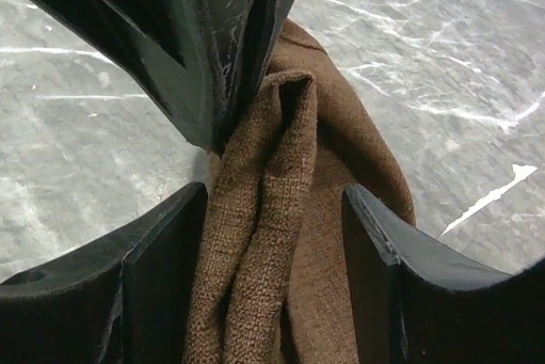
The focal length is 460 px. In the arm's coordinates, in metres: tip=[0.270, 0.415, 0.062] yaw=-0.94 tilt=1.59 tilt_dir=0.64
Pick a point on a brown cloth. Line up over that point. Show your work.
Brown cloth: pixel (269, 333)
Going straight down, the gripper lands at: (274, 194)
Offset right in the picture ≈ -0.003 m
Offset up in the picture ≈ -0.048 m
Picture right, in the arm's axes = (cos(yaw), sin(yaw)) = (cos(-0.94), sin(-0.94)) = (0.590, -0.808)
Picture up, in the arm's axes = (-sin(yaw), cos(yaw)) = (0.808, 0.590)
Move = offset right * picture right + offset up * picture up = -0.003 * (0.590, -0.808) + (-0.048) * (0.808, 0.590) = (-0.041, -0.026) m
Goal = tip + move = (0.270, 0.415) + (-0.041, -0.026) = (0.229, 0.389) m
Distance to move = sqrt((-0.041)^2 + (-0.026)^2) = 0.049 m
Lined up before the move (within 0.02 m)? 0.049 >= 0.02, so no
